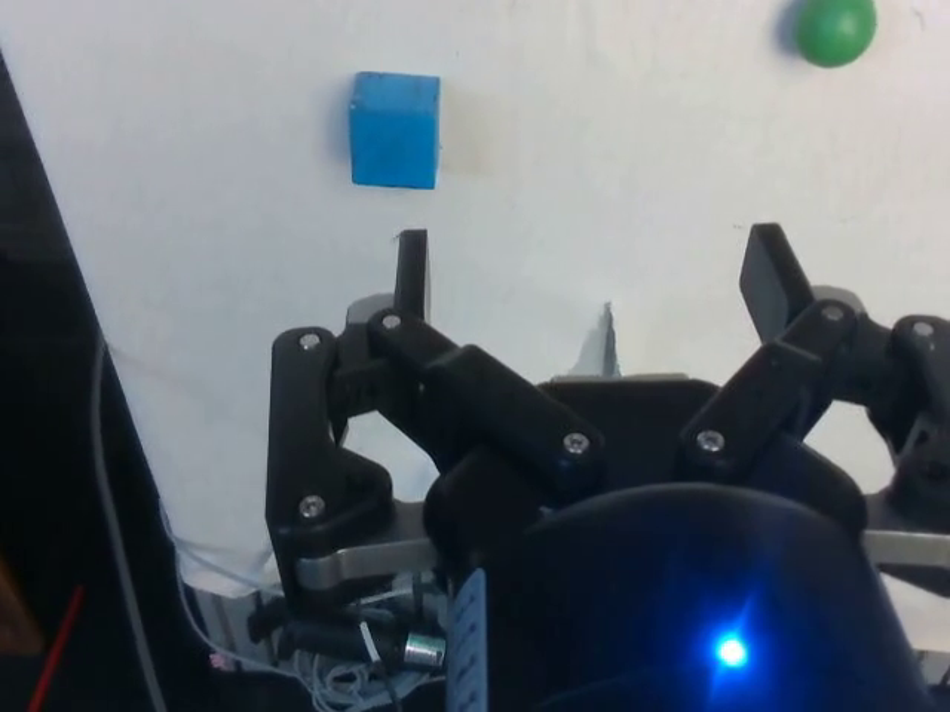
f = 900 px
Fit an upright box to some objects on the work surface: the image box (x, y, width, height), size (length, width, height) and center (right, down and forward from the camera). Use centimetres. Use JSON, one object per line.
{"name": "blue cube", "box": [349, 73, 90, 115], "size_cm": [4.9, 4.8, 5.7], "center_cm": [-4.6, -13.8, 53.9]}

